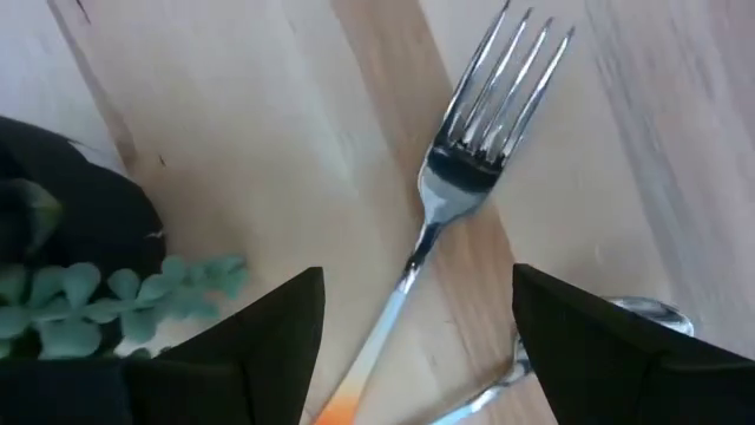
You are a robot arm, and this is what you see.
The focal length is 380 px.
If this image were projected onto a see-through screen, is the spoon at (649, 307) on the right or left for viewers on the projector's side?
a. right
b. left
a.
To pass between the fork at (476, 142) and the spoon at (649, 307) without going around either, which side of the spoon at (649, 307) should the fingers skim past, right or left?
a. left
b. right
a.
